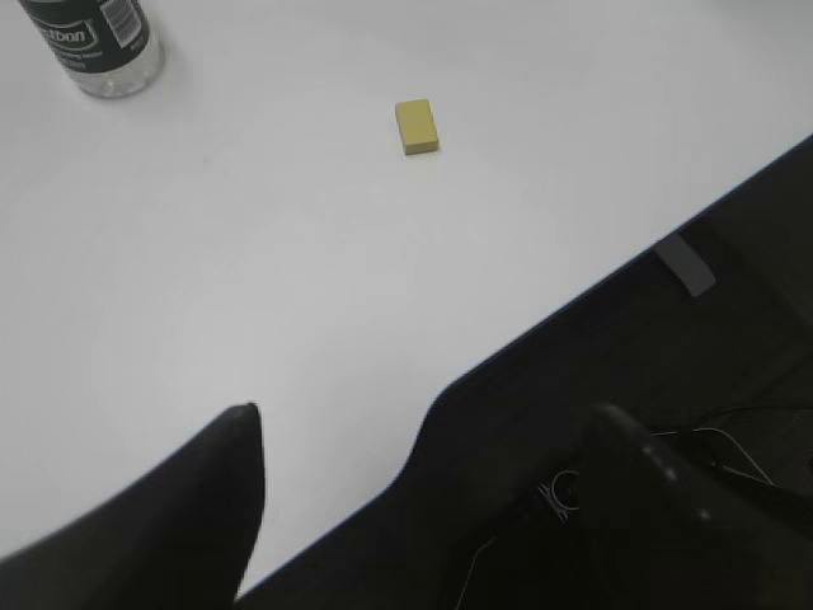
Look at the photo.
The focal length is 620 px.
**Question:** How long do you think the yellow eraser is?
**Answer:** around 0.034m

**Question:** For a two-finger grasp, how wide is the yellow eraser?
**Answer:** About 0.020m.

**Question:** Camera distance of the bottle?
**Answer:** Around 0.358m.

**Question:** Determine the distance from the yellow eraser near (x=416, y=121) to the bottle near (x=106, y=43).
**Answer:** Somewhere around 0.182m.

